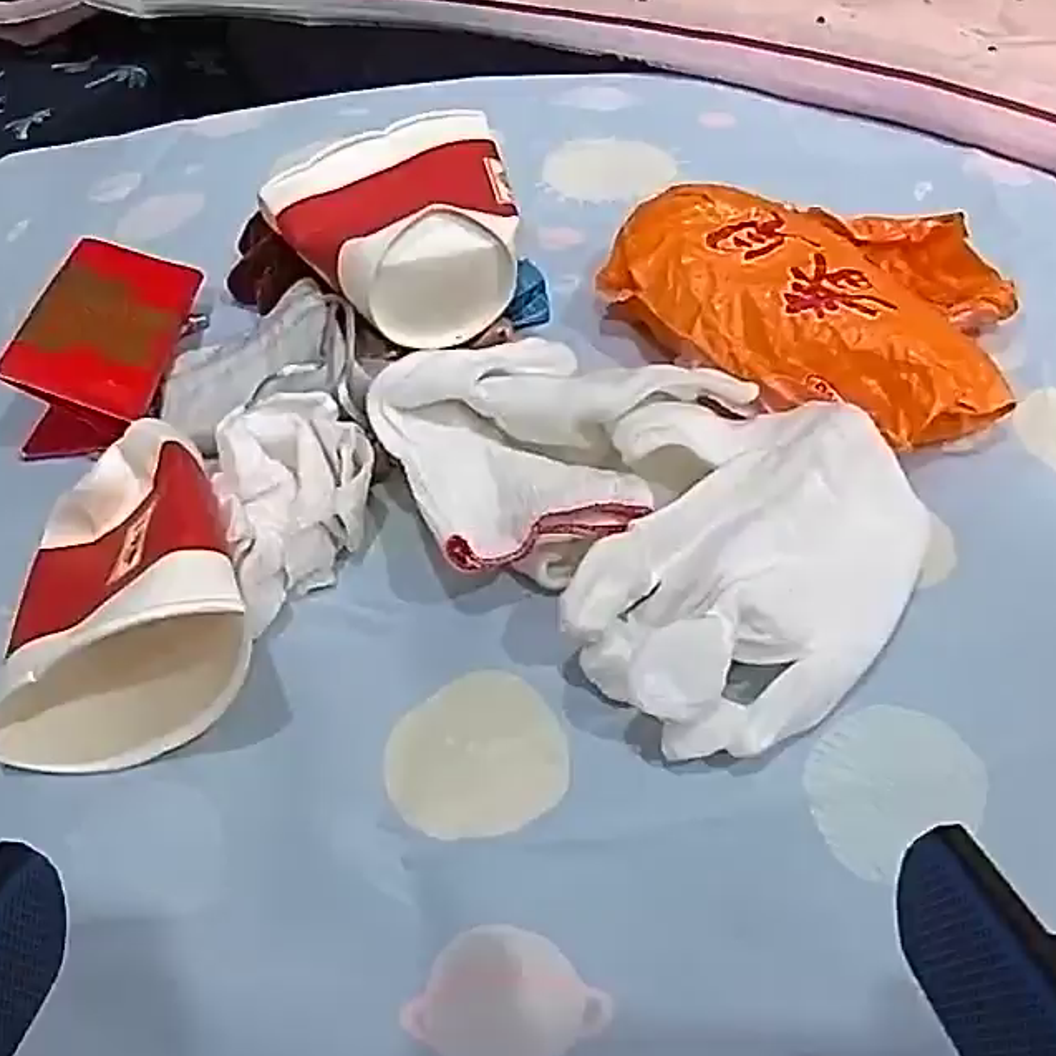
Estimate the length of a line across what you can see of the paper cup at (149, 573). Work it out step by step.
Physical size ≈ 9.1 cm
Edge pixels: (97, 771), (184, 441)
Apparent size = √((184 − 97)² + (771 − 441)²) = 341 px
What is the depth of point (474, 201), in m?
0.323
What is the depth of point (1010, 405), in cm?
28.7
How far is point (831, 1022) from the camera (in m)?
0.188
